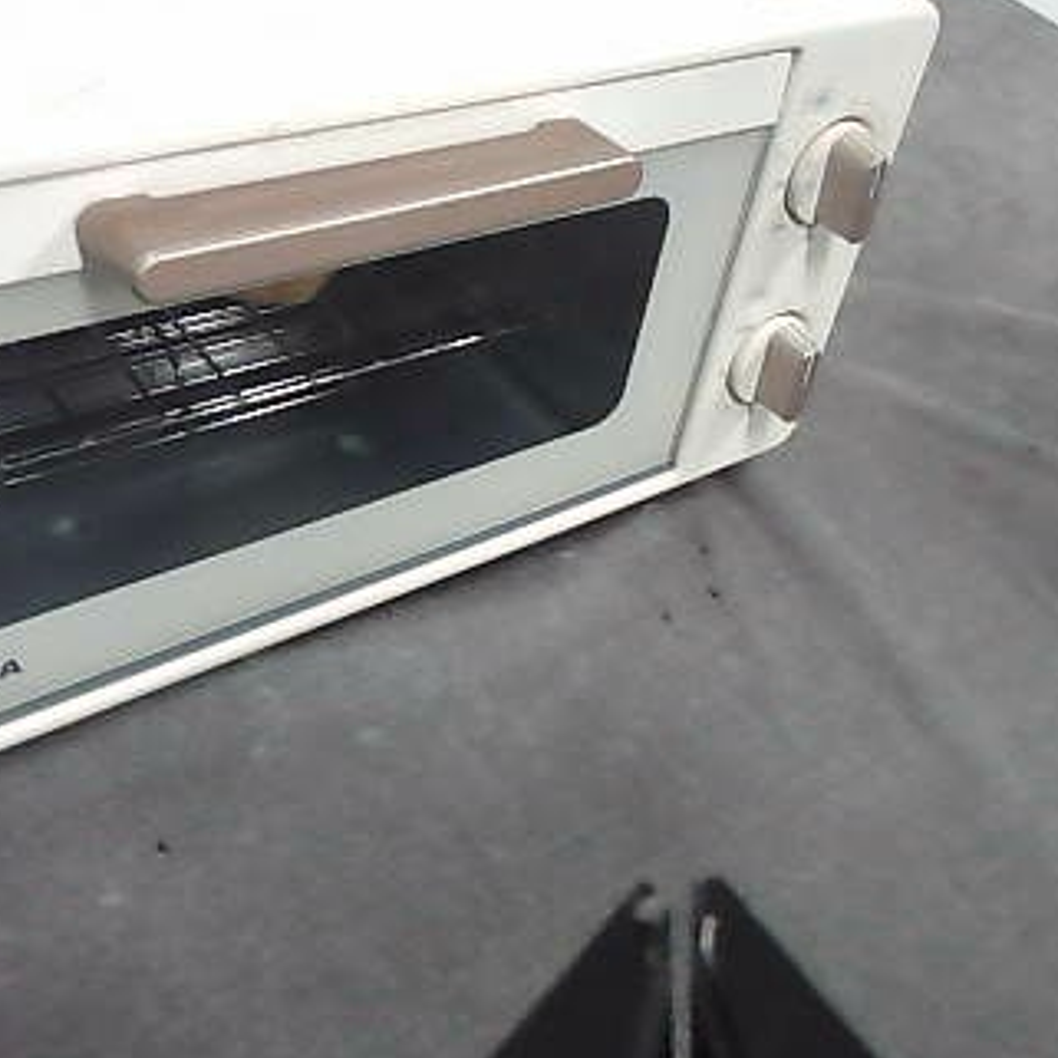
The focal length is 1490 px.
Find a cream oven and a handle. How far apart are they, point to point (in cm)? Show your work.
Cream oven: pixel (192, 212), depth ≈ 32.0 cm
Handle: pixel (281, 229), depth ≈ 32.1 cm
Difference in the image plane ≈ 1.9 cm
Depth difference = 32.1 − 32.0 = 0.1 cm
Distance = √(difference in the image plane² + depth difference²) = √(1.9² + 0.1²) = 1.9 cm
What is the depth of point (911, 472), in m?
0.639
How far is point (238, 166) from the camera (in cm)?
33.2
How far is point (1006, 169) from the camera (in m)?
0.878
